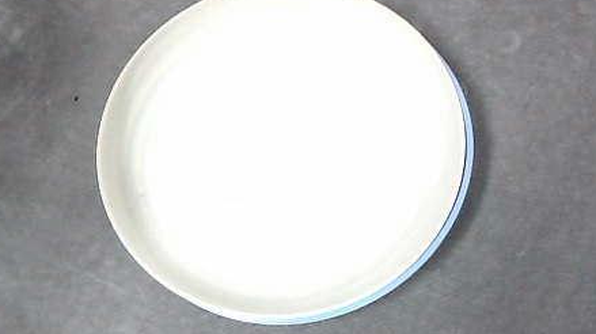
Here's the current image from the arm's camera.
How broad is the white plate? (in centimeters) Roughly 20.2 cm
